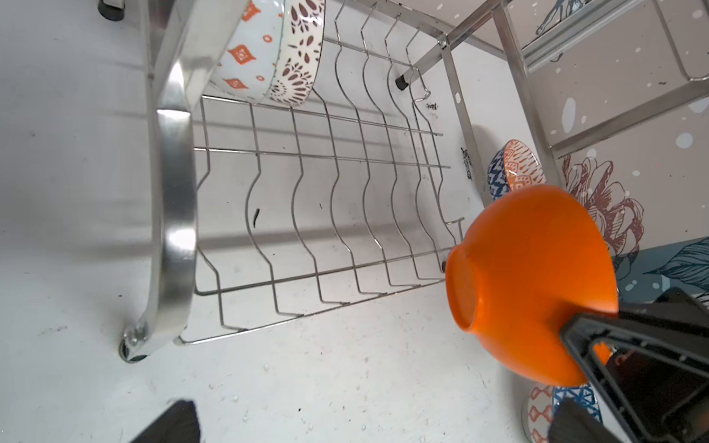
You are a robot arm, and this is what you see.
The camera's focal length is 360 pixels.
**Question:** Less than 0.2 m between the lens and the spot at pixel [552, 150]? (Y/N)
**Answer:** N

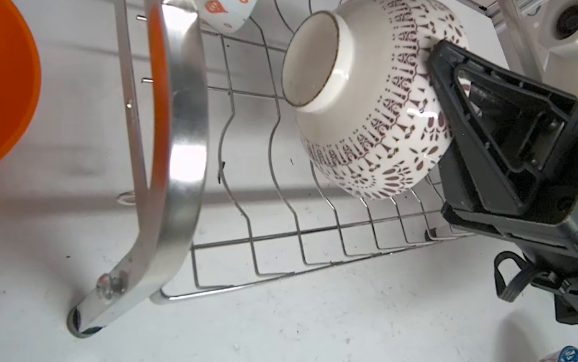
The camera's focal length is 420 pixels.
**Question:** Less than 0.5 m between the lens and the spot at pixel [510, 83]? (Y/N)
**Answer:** Y

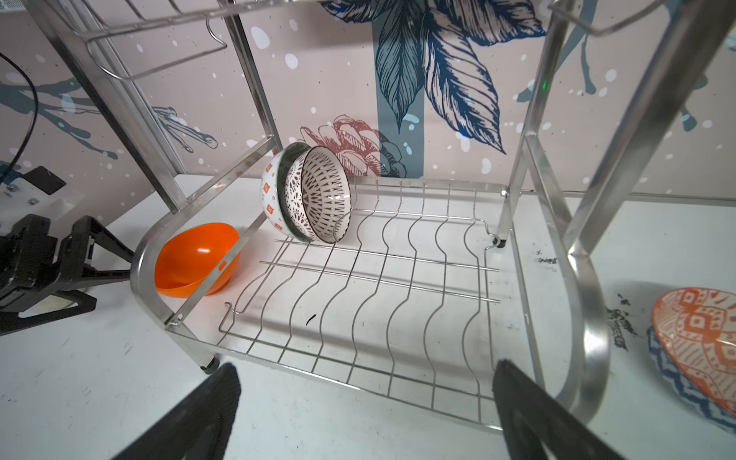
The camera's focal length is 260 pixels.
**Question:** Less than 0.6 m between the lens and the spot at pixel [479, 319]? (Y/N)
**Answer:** Y

